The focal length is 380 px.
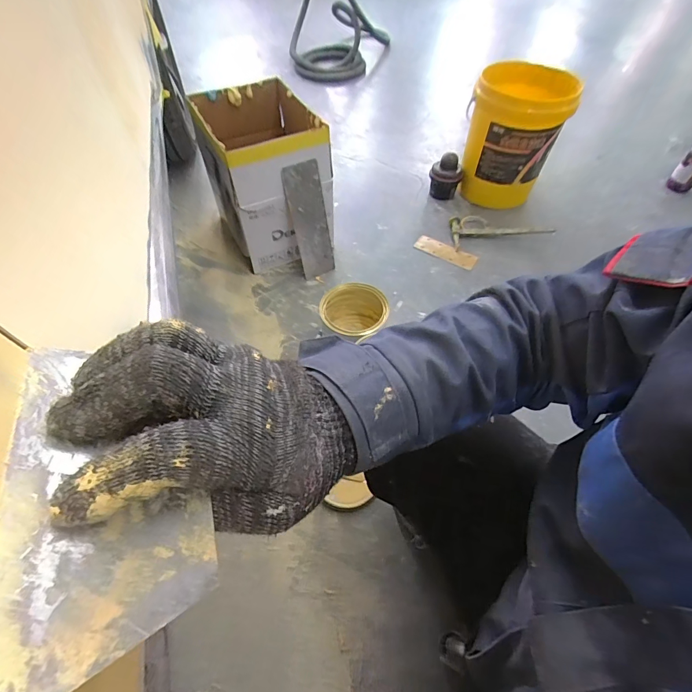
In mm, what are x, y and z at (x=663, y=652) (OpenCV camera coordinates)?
(171, 165, 202)

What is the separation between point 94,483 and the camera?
0.450 ft

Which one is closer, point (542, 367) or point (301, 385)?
point (301, 385)

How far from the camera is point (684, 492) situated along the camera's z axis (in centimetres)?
19.2

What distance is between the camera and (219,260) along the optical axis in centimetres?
117.5

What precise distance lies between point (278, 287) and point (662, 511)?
3.299 feet

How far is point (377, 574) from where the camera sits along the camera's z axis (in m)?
0.69

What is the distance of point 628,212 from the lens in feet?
4.11

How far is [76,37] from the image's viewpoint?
372 mm

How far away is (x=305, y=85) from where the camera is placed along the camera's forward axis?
2090mm

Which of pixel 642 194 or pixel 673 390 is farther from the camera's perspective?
pixel 642 194

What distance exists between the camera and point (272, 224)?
1023 mm

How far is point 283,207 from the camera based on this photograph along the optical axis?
3.259 feet

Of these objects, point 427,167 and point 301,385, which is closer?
point 301,385

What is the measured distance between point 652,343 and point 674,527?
99 mm

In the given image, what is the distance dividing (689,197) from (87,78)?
5.809 feet

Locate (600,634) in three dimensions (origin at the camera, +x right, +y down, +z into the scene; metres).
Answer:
(0.150, 0.170, 0.221)

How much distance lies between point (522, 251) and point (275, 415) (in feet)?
3.94

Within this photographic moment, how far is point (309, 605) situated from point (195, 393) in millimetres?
660

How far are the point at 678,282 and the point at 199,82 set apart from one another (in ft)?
8.85

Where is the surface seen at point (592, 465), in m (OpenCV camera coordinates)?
(0.152, 0.074, 0.231)

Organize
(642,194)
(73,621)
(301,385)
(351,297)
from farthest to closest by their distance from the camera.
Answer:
1. (642,194)
2. (351,297)
3. (301,385)
4. (73,621)

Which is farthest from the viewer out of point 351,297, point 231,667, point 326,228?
point 326,228
